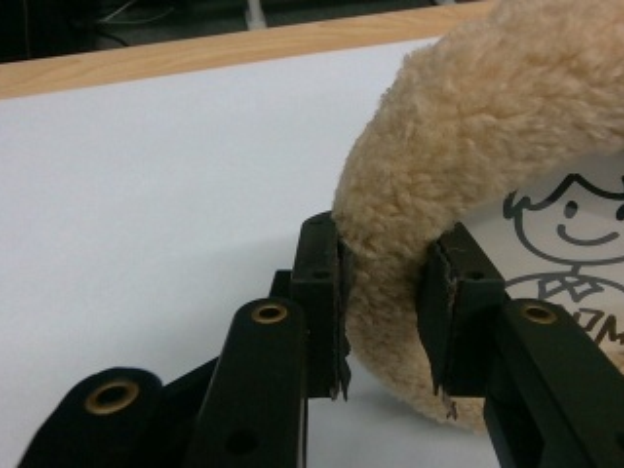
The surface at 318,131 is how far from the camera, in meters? 0.257 m.
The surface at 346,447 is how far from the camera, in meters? 0.149 m.
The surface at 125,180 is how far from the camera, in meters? 0.237 m.
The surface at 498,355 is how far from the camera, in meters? 0.073 m.
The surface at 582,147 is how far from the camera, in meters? 0.072 m.
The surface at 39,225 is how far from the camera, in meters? 0.220 m.
